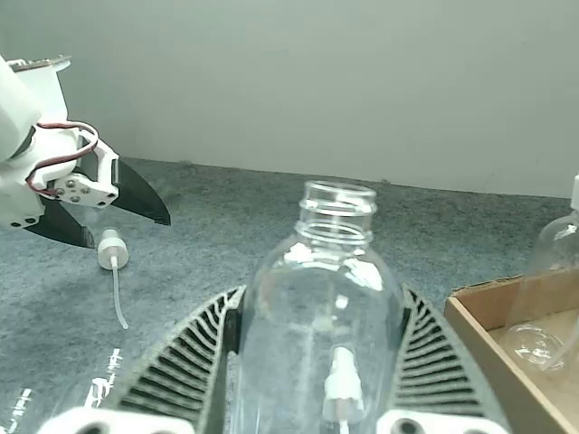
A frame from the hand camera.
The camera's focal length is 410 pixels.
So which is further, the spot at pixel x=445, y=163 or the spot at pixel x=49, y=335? the spot at pixel x=445, y=163
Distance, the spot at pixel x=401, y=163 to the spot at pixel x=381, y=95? 79 millimeters
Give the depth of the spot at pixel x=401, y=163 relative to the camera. 457 millimeters
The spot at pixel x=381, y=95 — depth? 425 millimeters
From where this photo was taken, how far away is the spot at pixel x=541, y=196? 441 millimeters
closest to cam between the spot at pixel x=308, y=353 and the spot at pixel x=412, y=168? the spot at pixel x=308, y=353
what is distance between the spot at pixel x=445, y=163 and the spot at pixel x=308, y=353 368 millimeters
